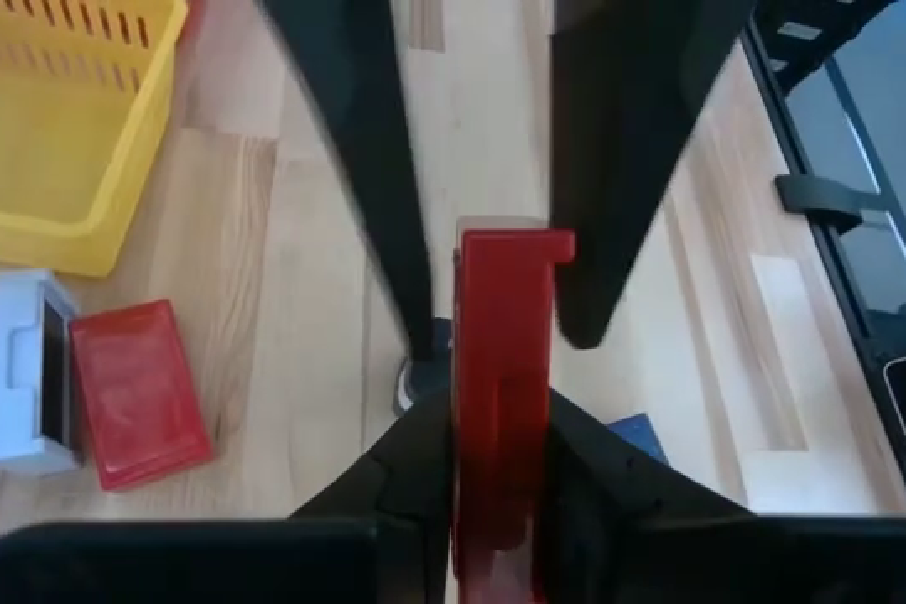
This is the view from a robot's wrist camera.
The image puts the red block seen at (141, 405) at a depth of 18.6 centimeters.
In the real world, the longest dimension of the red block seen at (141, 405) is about 6.2 centimeters.
